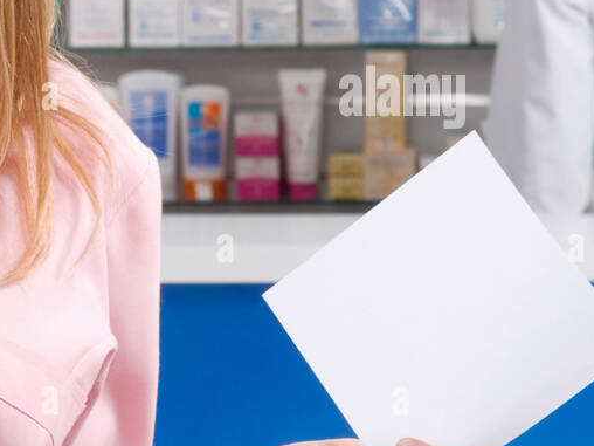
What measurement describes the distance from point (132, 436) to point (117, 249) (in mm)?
158

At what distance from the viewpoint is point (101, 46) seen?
11.4 feet

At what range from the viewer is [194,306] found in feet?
6.93

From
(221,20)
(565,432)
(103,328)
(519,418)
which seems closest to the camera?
(519,418)

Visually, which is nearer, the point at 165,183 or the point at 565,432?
the point at 565,432

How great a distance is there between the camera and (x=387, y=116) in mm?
3465

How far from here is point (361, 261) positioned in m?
0.80

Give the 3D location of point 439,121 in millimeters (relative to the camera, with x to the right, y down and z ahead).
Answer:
(357, -255, 3579)

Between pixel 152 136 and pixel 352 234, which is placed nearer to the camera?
pixel 352 234

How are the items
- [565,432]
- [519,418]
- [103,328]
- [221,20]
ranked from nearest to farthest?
[519,418], [103,328], [565,432], [221,20]

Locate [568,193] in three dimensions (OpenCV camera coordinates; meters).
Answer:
(0.44, -0.05, 2.30)

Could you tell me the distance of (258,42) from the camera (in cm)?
342

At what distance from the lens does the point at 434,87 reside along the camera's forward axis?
3540mm

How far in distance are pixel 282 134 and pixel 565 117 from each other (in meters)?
1.32

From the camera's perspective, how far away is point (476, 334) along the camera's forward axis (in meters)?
0.78

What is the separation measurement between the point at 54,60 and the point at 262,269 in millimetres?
900

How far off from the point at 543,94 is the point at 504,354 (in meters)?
1.54

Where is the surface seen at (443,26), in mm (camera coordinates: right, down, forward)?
(346, -464, 3351)

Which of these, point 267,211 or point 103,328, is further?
point 267,211

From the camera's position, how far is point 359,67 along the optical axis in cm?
351

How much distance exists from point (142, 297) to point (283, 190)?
2344 mm

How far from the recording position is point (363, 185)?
11.3 feet

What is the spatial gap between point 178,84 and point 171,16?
0.18m
